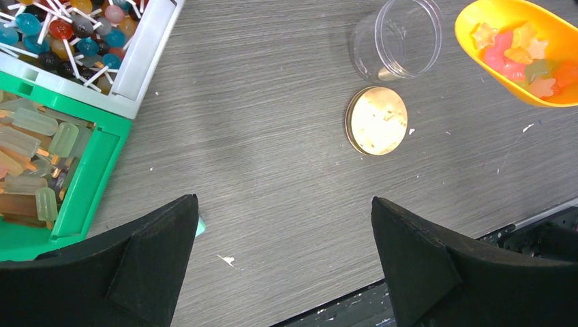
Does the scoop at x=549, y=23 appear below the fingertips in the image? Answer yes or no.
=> no
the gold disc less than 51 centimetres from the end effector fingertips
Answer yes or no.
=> yes
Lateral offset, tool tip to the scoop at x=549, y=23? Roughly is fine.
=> 21 centimetres to the right
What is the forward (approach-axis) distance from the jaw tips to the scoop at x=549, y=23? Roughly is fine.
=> about 15 centimetres
